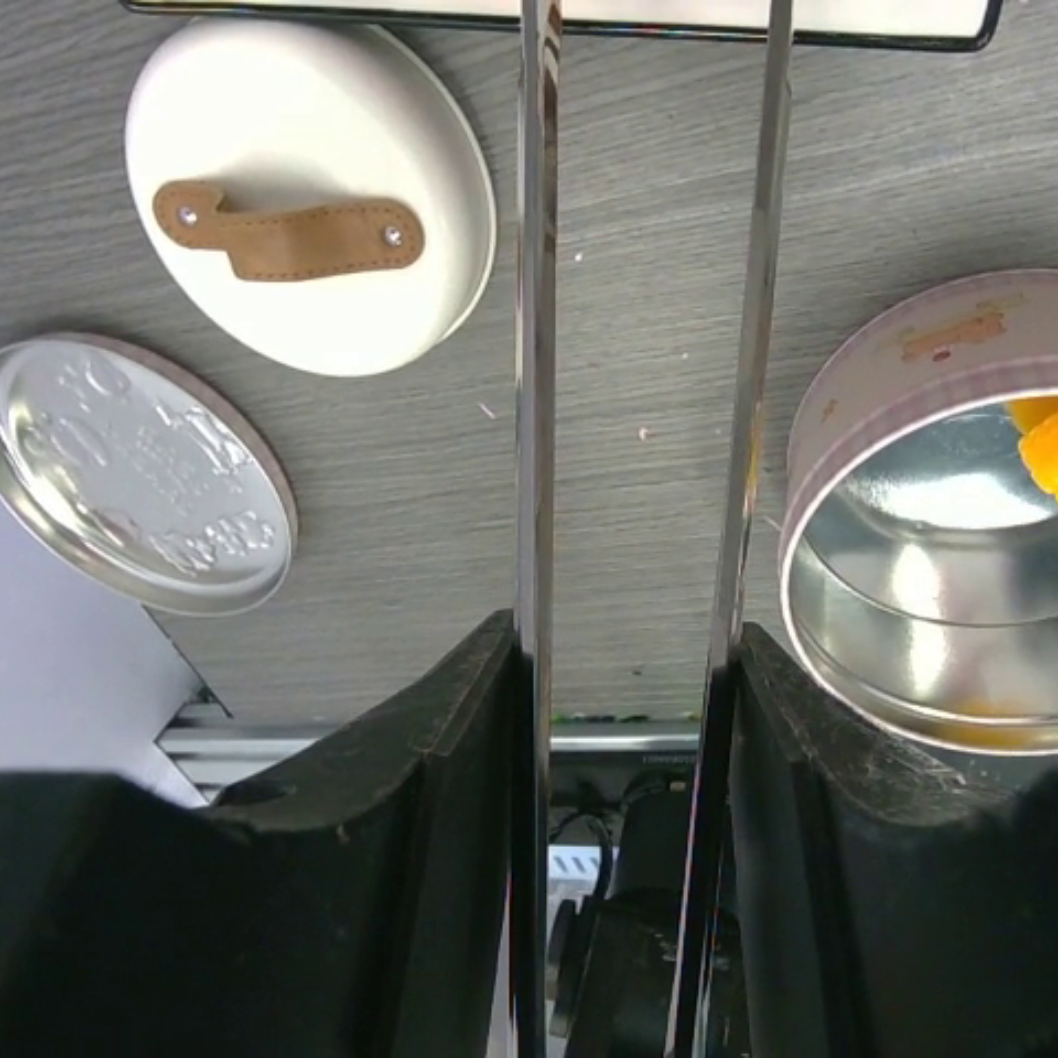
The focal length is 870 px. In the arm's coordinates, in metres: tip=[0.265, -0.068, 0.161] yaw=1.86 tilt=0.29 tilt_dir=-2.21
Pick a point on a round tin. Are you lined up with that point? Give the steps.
Round tin: at (937, 600)
Spot straight below the gripper: (712, 303)
Error right in the image ≈ 0.091 m
Error up in the image ≈ -0.106 m
Image right, in the arm's axes = (cos(yaw), sin(yaw)) = (cos(1.86), sin(1.86)) = (-0.285, 0.958)
Image up, in the arm's axes = (-sin(yaw), cos(yaw)) = (-0.958, -0.285)
Move = error right * image right + error up * image up = 0.091 * (-0.285, 0.958) + (-0.106) * (-0.958, -0.285) = (0.076, 0.117) m
New position = tip + move = (0.265, -0.068) + (0.076, 0.117) = (0.341, 0.049) m
Length of the move = sqrt(0.076^2 + 0.117^2) = 0.140 m
Lined up (within 0.02 m)? 0.140 >= 0.02, so no
